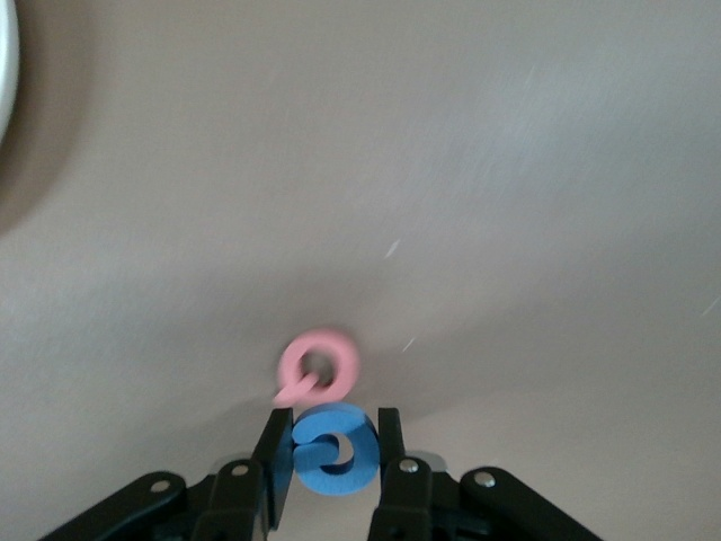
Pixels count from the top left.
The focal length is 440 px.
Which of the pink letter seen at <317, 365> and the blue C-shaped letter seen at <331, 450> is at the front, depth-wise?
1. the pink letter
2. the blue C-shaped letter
2
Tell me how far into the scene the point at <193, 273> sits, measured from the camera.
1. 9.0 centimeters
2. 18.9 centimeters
2
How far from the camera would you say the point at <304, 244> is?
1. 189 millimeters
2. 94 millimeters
1
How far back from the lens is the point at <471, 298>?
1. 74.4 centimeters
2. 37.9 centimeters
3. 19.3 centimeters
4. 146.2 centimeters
3
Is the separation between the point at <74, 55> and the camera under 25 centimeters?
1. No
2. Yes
2
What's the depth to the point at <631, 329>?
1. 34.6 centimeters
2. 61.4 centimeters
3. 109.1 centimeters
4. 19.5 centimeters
4
